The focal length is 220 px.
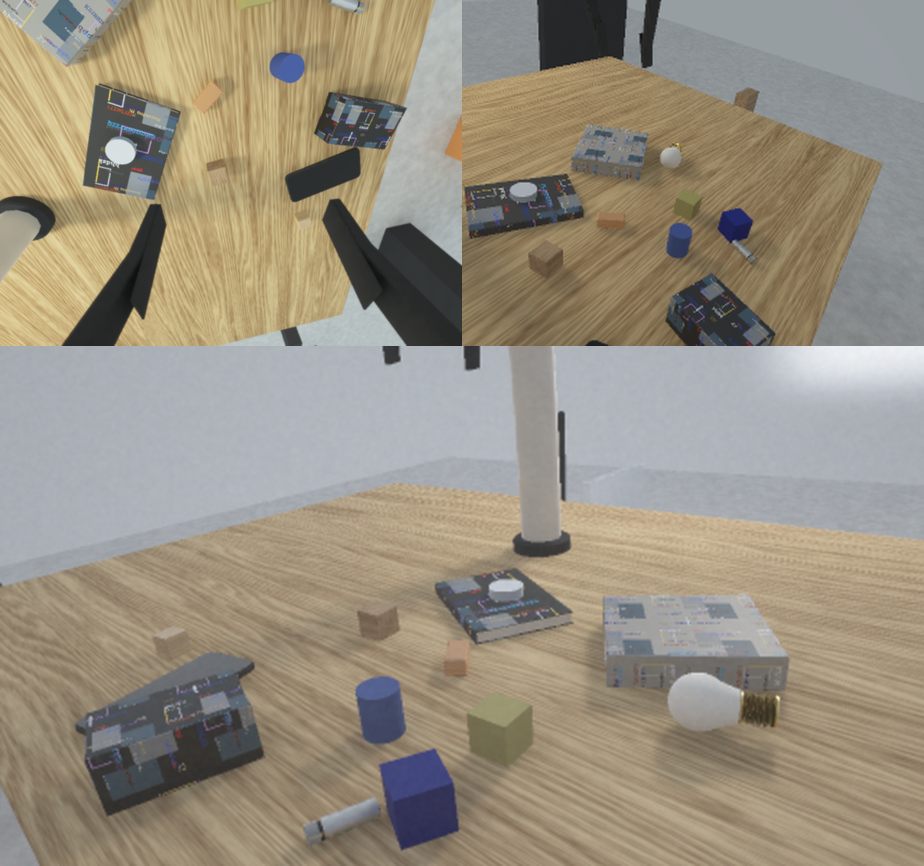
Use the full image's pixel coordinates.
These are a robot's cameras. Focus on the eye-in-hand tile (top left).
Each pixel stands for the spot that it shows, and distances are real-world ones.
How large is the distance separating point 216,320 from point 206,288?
17.3 centimetres

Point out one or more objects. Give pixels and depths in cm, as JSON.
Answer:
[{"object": "battery", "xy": [348, 5], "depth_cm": 30.6}, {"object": "block", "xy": [207, 96], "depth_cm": 33.1}, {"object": "book", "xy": [136, 127], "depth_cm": 34.1}, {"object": "cylinder", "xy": [286, 67], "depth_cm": 30.6}, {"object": "phone", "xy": [323, 175], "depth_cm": 45.8}, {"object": "cap", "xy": [121, 150], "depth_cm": 34.2}]

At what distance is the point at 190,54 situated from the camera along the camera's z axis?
1.037ft

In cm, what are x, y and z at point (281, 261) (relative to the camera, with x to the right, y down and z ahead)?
(13.4, 23.8, 59.7)

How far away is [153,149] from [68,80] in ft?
0.467

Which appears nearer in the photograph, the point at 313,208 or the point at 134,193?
the point at 134,193

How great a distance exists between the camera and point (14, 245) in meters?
0.334

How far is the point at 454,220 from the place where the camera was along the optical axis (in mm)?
1893

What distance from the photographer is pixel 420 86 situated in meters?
1.202

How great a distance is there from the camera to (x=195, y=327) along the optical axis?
695 millimetres

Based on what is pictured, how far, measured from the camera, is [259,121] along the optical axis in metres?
0.385

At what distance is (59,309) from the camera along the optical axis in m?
0.545

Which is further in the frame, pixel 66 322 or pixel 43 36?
pixel 66 322

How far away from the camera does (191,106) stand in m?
0.353

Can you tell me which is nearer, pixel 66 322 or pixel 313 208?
pixel 313 208

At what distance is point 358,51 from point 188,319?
2.524ft

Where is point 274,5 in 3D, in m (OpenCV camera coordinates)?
(0.059, -0.227, 0.303)

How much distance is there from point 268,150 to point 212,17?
8.83 inches
